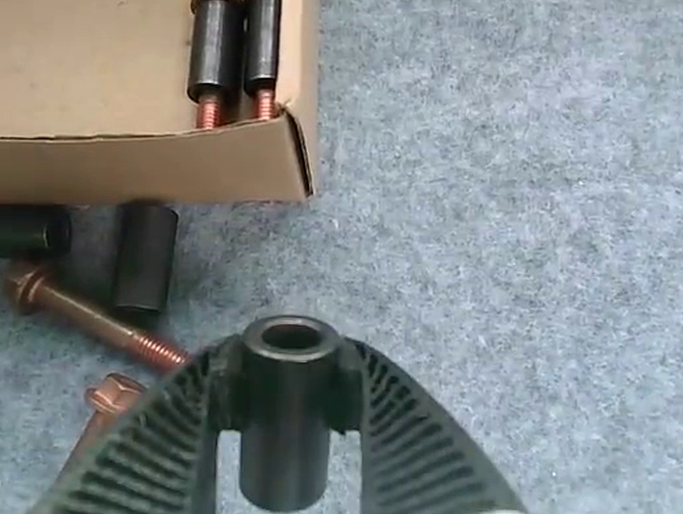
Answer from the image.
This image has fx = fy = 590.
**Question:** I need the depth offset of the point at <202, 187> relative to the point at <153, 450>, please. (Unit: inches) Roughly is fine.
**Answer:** Relative to the camera, the point at <202, 187> is deeper than the point at <153, 450> by 4 inches.

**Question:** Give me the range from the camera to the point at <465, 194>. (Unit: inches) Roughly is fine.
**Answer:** In this image, the depth of the point at <465, 194> is roughly 8 inches.

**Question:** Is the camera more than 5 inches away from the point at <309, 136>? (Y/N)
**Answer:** Y

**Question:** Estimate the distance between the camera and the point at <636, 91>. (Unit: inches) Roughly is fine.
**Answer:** The range from the camera to the point at <636, 91> is 8 inches.

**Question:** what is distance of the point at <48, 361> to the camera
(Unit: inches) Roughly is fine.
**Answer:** The distance from the camera to the point at <48, 361> is 8 inches.

